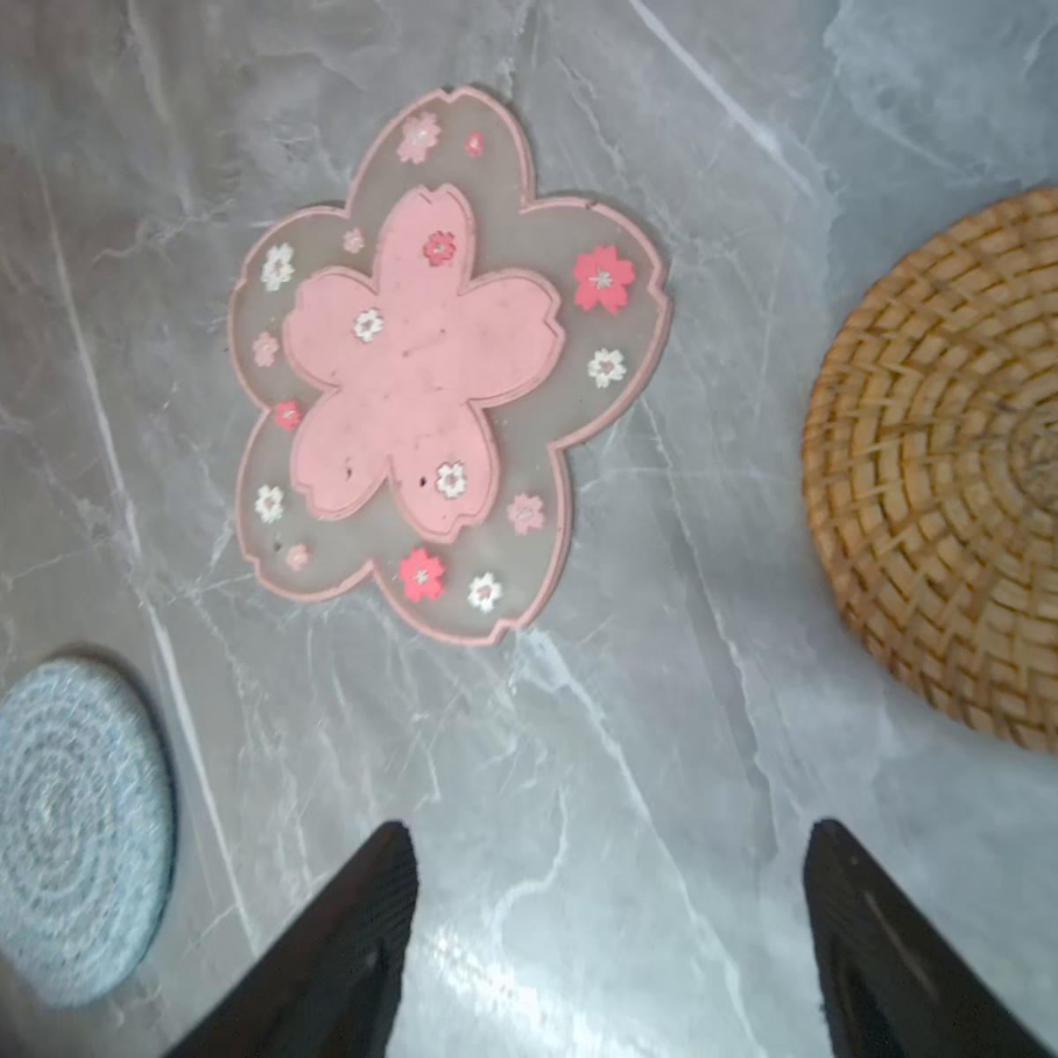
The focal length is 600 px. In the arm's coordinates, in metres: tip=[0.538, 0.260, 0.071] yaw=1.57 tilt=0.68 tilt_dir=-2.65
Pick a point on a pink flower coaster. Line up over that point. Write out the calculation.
Pink flower coaster: pixel (448, 317)
Where the gripper would land: (679, 762)
Offset right in the picture ≈ -0.066 m
Offset up in the picture ≈ 0.113 m
Picture right, in the arm's axes = (cos(yaw), sin(yaw)) = (cos(1.57), sin(1.57)) = (0.001, 1.000)
Picture up, in the arm's axes = (-sin(yaw), cos(yaw)) = (-1.000, 0.001)
Move = offset right × picture right + offset up × picture up = -0.066 × (0.001, 1.000) + 0.113 × (-1.000, 0.001) = (-0.113, -0.066) m
New position = tip + move = (0.538, 0.260) + (-0.113, -0.066) = (0.425, 0.194) m
Length of the move = √((-0.113)² + (-0.066)²) = 0.131 m
Lined up before moving (within 0.02 m)? 0.131 ≥ 0.02, so no
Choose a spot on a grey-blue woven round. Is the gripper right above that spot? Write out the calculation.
Grey-blue woven round: pixel (72, 795)
Where the gripper would land: (679, 762)
Offset right in the picture ≈ -0.217 m
Offset up in the picture ≈ -0.027 m
Picture right, in the arm's axes = (cos(yaw), sin(yaw)) = (cos(1.57), sin(1.57)) = (0.001, 1.000)
Picture up, in the arm's axes = (-sin(yaw), cos(yaw)) = (-1.000, 0.001)
Move = offset right × picture right + offset up × picture up = -0.217 × (0.001, 1.000) + (-0.027) × (-1.000, 0.001) = (0.027, -0.217) m
New position = tip + move = (0.538, 0.260) + (0.027, -0.217) = (0.565, 0.043) m
Length of the move = √(0.027² + (-0.217)²) = 0.219 m
Lined up (within 0.02 m)? 0.219 ≥ 0.02, so no
